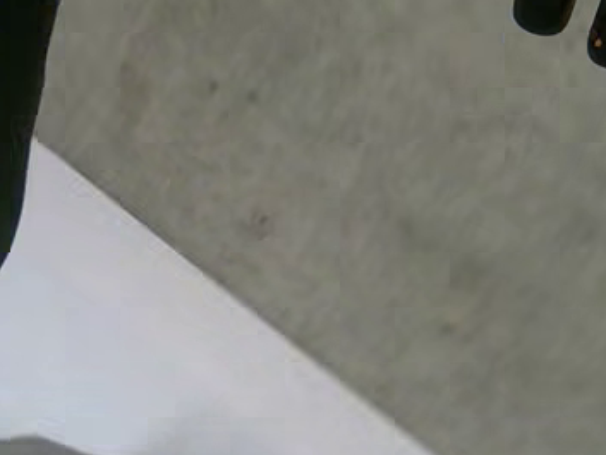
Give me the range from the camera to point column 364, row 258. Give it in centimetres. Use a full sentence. Looking through the camera, point column 364, row 258 is about 63.2 cm away.
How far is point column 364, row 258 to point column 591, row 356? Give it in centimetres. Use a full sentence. The 3D distance between point column 364, row 258 and point column 591, row 356 comes to 22.1 cm.
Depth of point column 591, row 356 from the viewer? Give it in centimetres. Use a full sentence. Measured from the camera, point column 591, row 356 is 59.2 cm away.
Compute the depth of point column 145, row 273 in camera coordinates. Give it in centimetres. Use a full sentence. The picture puts point column 145, row 273 at a depth of 58.9 cm.
